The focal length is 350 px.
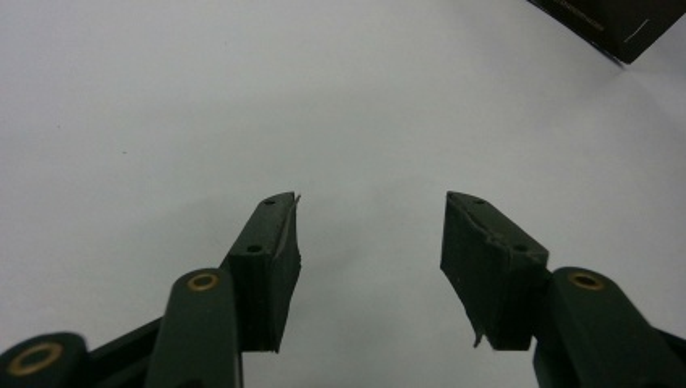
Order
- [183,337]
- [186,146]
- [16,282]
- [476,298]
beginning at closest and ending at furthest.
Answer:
[183,337], [476,298], [16,282], [186,146]

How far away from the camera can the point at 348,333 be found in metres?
0.129

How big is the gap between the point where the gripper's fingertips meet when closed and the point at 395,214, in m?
0.042

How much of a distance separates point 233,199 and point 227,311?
0.089 metres

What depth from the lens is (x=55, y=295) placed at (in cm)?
11.8

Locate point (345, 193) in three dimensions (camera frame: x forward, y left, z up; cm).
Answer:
(15.4, -0.1, 0.0)

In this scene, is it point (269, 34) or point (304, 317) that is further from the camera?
point (269, 34)

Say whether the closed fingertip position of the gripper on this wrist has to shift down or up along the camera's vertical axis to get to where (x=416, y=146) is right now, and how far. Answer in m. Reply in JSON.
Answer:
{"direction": "up", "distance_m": 0.031}

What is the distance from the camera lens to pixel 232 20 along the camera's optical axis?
0.182m

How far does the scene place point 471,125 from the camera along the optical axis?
7.10 inches

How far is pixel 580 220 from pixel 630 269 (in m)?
0.029

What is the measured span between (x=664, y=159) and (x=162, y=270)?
25.6 centimetres

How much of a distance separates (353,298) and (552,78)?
0.176m

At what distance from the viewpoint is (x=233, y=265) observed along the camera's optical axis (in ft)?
0.237

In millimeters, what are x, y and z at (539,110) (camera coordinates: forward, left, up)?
(192, -108, 46)

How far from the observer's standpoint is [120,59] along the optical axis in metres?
0.161

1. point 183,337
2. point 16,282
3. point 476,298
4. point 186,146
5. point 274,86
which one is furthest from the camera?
point 274,86

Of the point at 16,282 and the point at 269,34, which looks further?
the point at 269,34

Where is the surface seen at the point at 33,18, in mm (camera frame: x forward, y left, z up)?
(159, 141, 80)

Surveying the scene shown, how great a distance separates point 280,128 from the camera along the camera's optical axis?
16.2cm

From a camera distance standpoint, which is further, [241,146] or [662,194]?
[662,194]

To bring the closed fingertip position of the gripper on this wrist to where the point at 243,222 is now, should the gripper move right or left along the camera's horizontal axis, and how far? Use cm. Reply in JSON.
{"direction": "left", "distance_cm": 5.0}

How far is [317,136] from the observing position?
0.536 feet

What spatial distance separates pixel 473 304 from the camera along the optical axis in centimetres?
8.1

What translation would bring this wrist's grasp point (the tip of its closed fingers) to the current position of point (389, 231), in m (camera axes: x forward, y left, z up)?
(0.036, -0.010, -0.009)

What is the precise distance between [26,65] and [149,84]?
4.9cm
